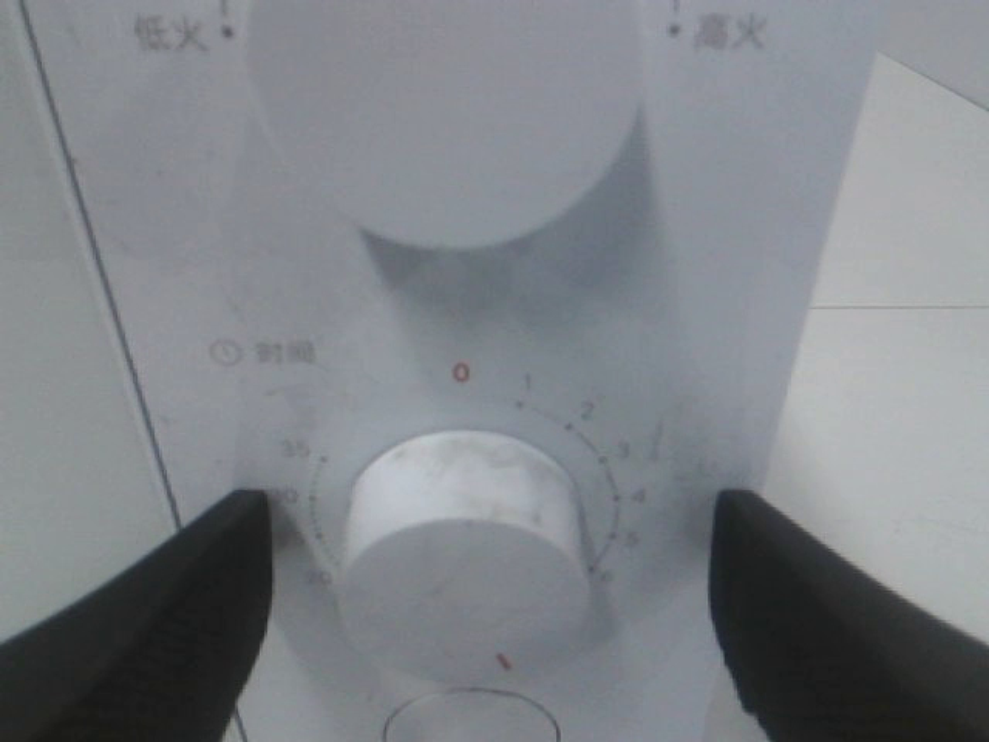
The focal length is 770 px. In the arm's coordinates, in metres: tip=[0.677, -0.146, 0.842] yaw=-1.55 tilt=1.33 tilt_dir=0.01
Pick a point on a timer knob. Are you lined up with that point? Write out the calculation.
Timer knob: at (465, 534)
Going straight down, the gripper lands at: (495, 542)
Offset right in the image ≈ -0.004 m
Offset up in the image ≈ -0.011 m
Image right, in the arm's axes = (cos(yaw), sin(yaw)) = (cos(-1.55), sin(-1.55)) = (0.021, -1.000)
Image up, in the arm's axes = (-sin(yaw), cos(yaw)) = (1.000, 0.021)
Move = offset right * image right + offset up * image up = -0.004 * (0.021, -1.000) + (-0.011) * (1.000, 0.021) = (-0.011, 0.004) m
New position = tip + move = (0.677, -0.146) + (-0.011, 0.004) = (0.666, -0.142) m
Distance to move = sqrt((-0.011)^2 + 0.004^2) = 0.012 m
Lined up (within 0.02 m)? 0.012 < 0.02, so yes
